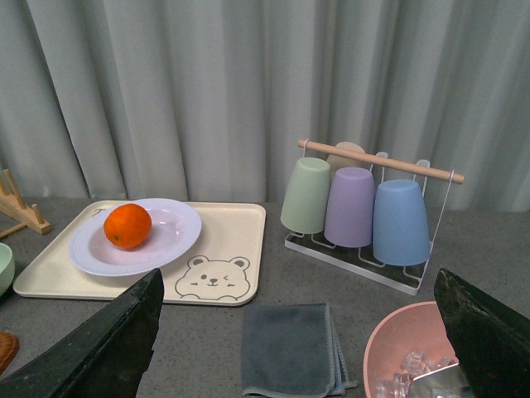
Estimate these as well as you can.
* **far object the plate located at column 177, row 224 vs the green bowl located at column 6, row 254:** The plate
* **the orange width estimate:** 7.7 cm
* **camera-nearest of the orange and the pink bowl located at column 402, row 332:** The pink bowl
